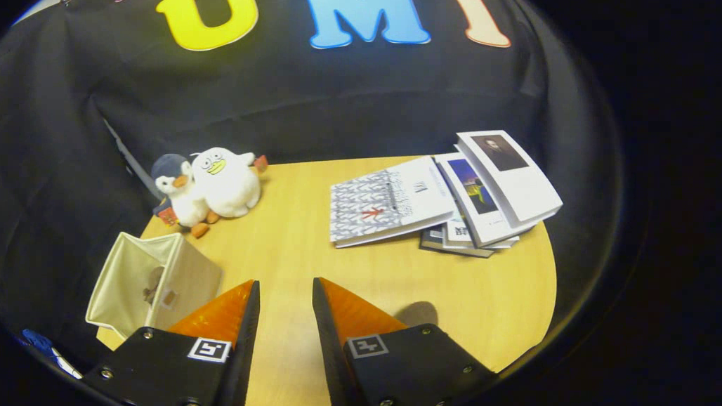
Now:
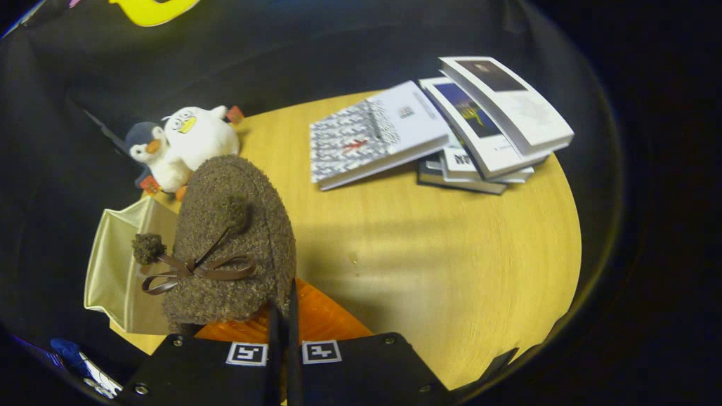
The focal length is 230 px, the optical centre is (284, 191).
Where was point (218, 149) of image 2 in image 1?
[242, 195]
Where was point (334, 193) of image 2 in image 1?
[347, 251]
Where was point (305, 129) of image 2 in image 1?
[326, 189]
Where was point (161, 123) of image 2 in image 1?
[189, 159]
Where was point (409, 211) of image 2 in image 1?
[409, 270]
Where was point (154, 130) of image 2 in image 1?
[183, 165]
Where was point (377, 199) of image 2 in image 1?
[384, 259]
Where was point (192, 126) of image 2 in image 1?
[222, 168]
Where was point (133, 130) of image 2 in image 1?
[162, 160]
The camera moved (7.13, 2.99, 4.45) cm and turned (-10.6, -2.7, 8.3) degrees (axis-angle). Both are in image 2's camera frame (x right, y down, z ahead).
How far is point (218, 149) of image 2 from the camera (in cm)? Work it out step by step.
In image 1: (242, 195)
Lens distortion: too large to triangulate
Depth: about 50.5 cm
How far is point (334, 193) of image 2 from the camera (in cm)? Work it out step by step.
In image 1: (347, 251)
Lens distortion: too large to triangulate
Depth: about 40.4 cm
